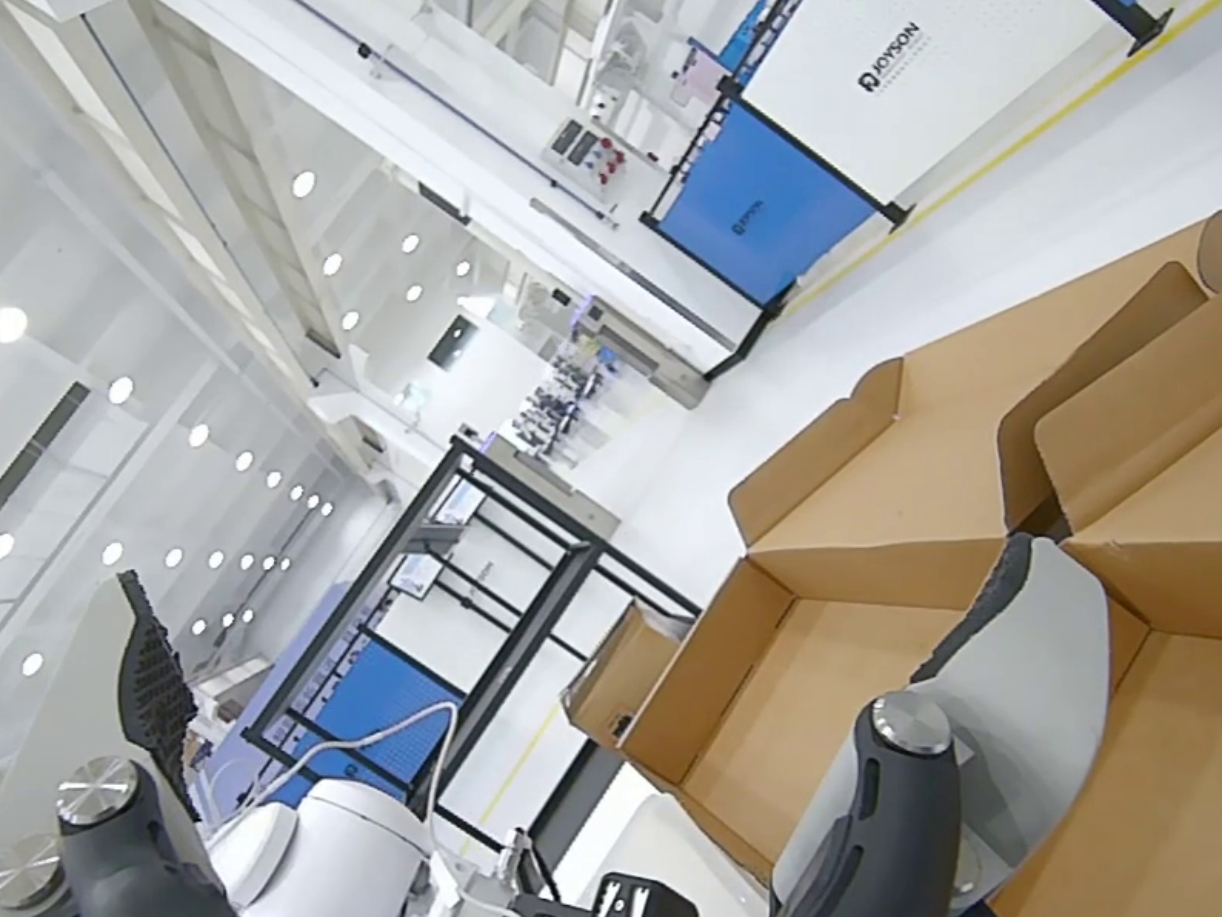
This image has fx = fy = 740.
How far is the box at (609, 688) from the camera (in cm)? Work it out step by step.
True span ≈ 29.1 cm
Opposite edges: (583, 730), (657, 615)
Span in the image = √((657 - 583)² + (730 - 615)²) = 137 px
Distance from the camera = focal length × true span / span in the image = 740 × 29.1 / 137 = 157.2 cm
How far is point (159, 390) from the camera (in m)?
4.711
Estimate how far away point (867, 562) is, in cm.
52.3
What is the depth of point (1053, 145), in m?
2.598
